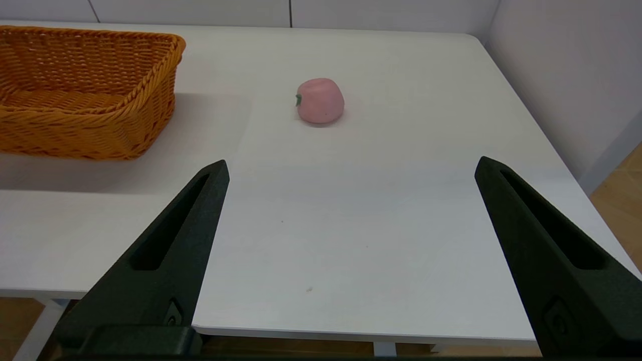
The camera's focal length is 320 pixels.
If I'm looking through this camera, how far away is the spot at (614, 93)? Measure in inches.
around 13.2 in
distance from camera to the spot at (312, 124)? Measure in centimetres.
around 41.7 cm
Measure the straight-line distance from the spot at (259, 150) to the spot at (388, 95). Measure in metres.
around 0.211 m
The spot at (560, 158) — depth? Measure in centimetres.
around 37.7 cm
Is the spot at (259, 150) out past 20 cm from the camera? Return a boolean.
true
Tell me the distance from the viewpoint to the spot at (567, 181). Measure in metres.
around 0.352 m
